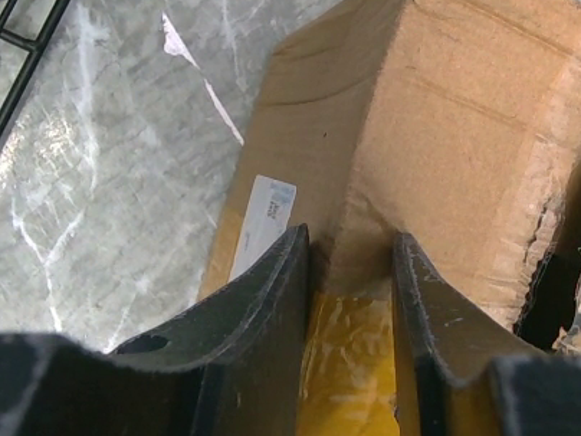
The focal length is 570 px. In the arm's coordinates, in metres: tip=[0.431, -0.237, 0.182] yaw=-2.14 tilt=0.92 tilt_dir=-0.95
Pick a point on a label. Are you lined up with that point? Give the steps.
Label: pixel (272, 196)
Going straight down, the gripper lands at: (352, 241)
Offset right in the picture ~ -0.008 m
Offset up in the picture ~ 0.008 m
Picture right, in the arm's axes = (cos(yaw), sin(yaw)) = (cos(-2.14), sin(-2.14)) = (-0.539, -0.842)
Picture up, in the arm's axes = (-sin(yaw), cos(yaw)) = (0.842, -0.539)
Move = offset right * picture right + offset up * picture up = -0.008 * (-0.539, -0.842) + 0.008 * (0.842, -0.539) = (0.011, 0.002) m
Goal = tip + move = (0.431, -0.237) + (0.011, 0.002) = (0.442, -0.235) m
Length of the move = sqrt(0.011**2 + 0.002**2) = 0.011 m
Lined up (within 0.02 m)? 0.011 < 0.02, so yes
